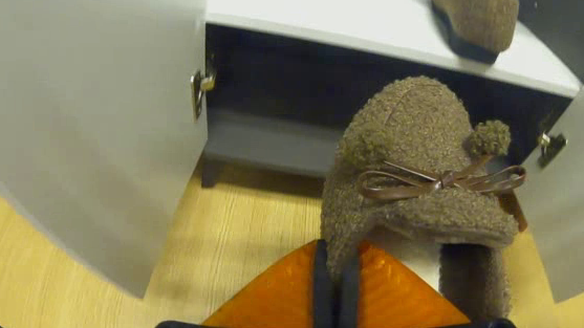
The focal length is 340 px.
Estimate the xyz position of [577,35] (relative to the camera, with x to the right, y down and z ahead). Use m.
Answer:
(0.423, -0.193, 0.328)

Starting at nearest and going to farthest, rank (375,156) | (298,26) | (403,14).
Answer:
(375,156), (298,26), (403,14)

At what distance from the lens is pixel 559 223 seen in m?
0.352

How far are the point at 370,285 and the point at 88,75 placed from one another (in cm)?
17.9

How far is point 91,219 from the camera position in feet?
0.653

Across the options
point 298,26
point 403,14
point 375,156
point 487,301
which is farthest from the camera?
point 403,14

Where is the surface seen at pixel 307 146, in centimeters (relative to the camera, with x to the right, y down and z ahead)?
(2.1, -2.8, 46.2)

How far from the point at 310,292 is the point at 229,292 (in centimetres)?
39.4

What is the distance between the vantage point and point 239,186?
0.574m

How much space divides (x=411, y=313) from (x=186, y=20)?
11.46 inches

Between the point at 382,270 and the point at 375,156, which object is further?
the point at 375,156

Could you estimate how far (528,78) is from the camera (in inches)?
11.61

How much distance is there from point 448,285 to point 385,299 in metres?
0.061

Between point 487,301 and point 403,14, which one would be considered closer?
point 487,301

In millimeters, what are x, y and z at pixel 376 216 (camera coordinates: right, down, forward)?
(34, 26, 136)

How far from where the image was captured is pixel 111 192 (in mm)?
221

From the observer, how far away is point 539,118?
1.341 ft

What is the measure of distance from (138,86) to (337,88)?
388mm

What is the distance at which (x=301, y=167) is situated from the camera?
1.446 ft

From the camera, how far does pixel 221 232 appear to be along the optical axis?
51.2 centimetres

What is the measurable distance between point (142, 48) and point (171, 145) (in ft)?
0.442

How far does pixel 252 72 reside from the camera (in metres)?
0.547
